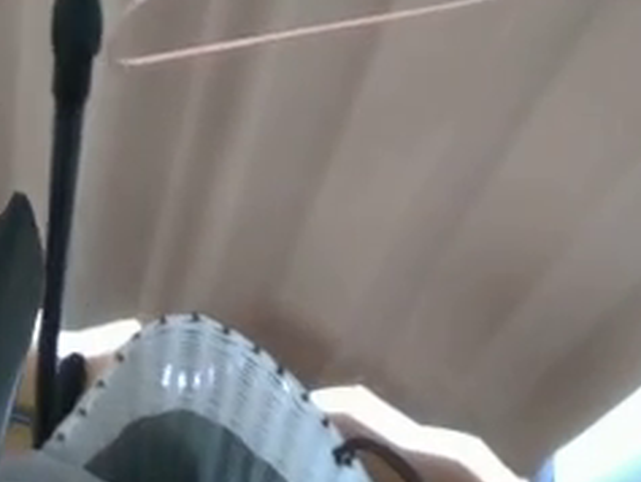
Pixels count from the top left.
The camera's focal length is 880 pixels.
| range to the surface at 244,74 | 36.3 inches. |
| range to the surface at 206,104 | 37.8 inches. |
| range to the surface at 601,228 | 41.1 inches. |
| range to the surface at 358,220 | 42.0 inches. |
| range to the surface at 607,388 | 48.0 inches. |
